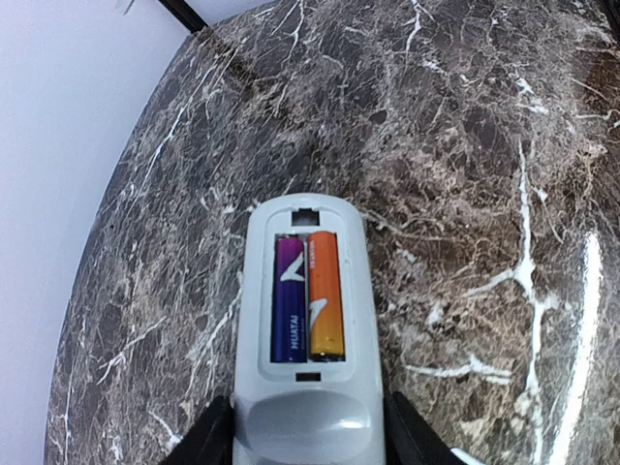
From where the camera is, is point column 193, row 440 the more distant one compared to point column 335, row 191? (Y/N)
N

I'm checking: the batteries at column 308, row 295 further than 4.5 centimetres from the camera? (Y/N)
Y

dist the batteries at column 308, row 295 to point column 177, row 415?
The batteries at column 308, row 295 and point column 177, row 415 sit about 26.1 centimetres from each other.

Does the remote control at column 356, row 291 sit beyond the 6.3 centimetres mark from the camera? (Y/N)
Y

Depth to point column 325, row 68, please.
The estimated depth of point column 325, row 68 from the camera is 33.8 centimetres.

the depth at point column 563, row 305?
The scene depth at point column 563, row 305 is 16.1 centimetres.

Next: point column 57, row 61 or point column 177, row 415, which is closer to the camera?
Checking point column 57, row 61 against point column 177, row 415, the one with less depth is point column 177, row 415.

